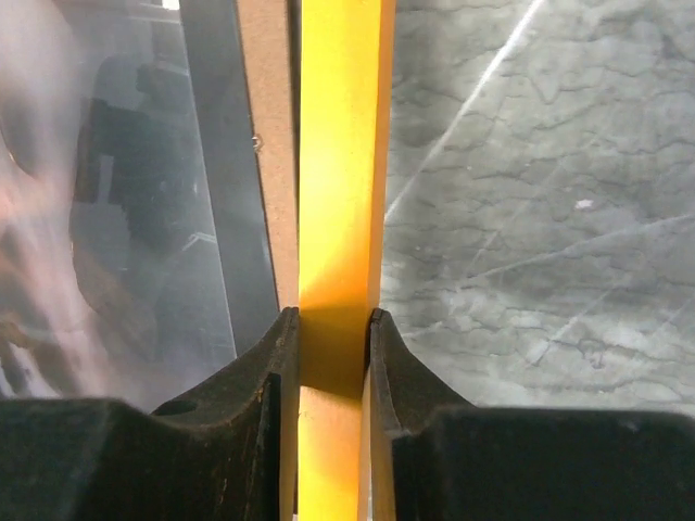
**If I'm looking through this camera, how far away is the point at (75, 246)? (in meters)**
Approx. 0.215 meters

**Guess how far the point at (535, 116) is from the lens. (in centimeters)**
Approx. 14.2 centimeters

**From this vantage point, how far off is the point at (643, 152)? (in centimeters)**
Approx. 13.7 centimeters

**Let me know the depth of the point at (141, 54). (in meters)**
Approx. 0.168 meters

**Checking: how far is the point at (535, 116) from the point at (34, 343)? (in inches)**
Approx. 10.5 inches

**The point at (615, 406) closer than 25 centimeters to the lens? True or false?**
True

